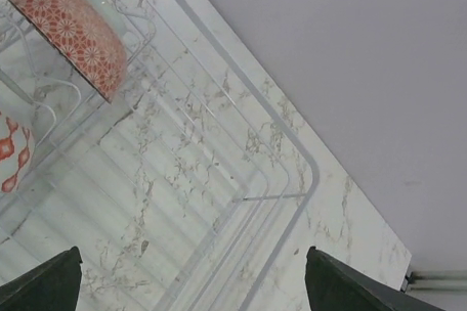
**Question:** To end up at the red-and-white patterned bowl at (51, 4), should the dish rack at (179, 185) be nudged left or right?
**Answer:** Left.

**Question:** Camera-relative depth: does the red-and-white patterned bowl at (51, 4) move closer or farther to get to the dish rack at (179, 185)?
**Answer:** Farther.

**Question:** Which direction on screen, down or up, brings the dish rack at (179, 185) to the red-and-white patterned bowl at (51, 4)?
**Answer:** Up.

